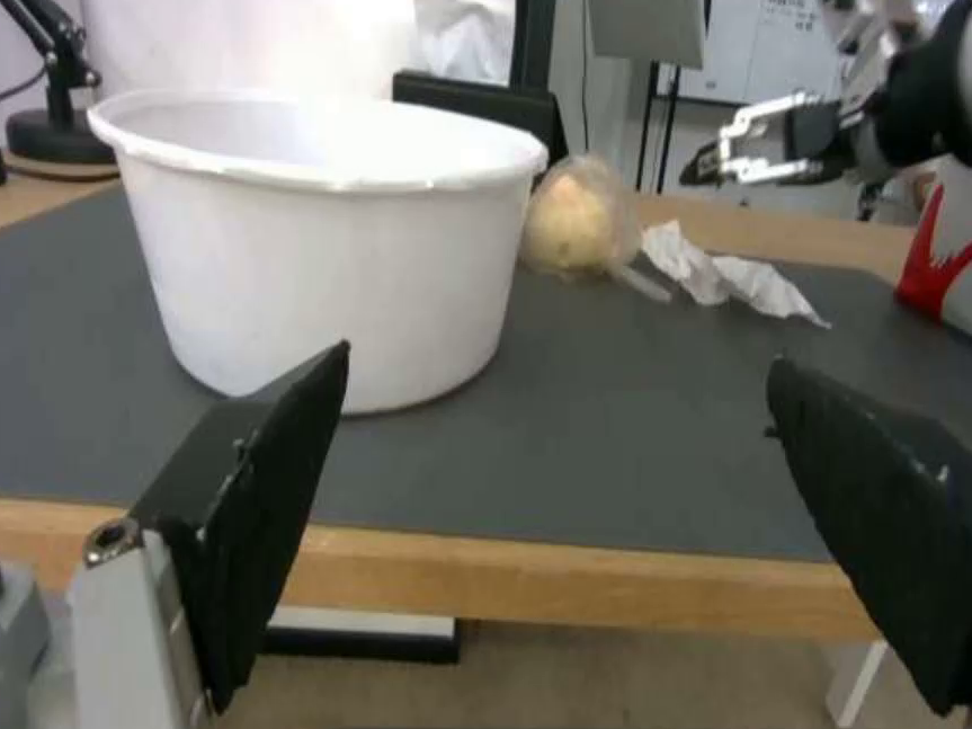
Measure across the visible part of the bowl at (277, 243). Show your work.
Actual span ≈ 17.3 cm
Edge pixels: (134, 221), (513, 280)
Span in pixels = √((513 − 134)² + (280 − 221)²) = 384 px
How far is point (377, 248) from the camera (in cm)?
21.9
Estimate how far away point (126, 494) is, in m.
0.207
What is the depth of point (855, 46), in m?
0.375
